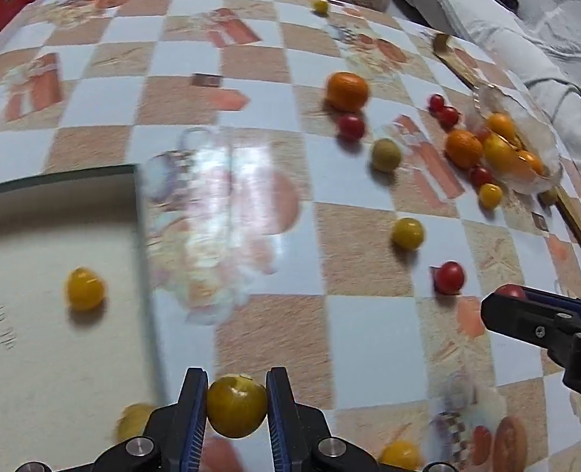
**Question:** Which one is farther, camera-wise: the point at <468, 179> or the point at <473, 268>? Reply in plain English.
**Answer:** The point at <468, 179> is further.

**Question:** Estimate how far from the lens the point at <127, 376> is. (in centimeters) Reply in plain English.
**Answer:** The point at <127, 376> sits about 16 cm away.

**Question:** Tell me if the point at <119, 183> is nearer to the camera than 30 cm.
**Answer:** yes

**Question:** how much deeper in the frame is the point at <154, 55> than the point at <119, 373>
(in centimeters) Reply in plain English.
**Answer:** Roughly 14 cm.

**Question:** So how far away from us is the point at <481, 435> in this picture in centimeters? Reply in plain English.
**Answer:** Approximately 19 cm.

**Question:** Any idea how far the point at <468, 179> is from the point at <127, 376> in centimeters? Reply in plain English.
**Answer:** The distance is about 31 cm.

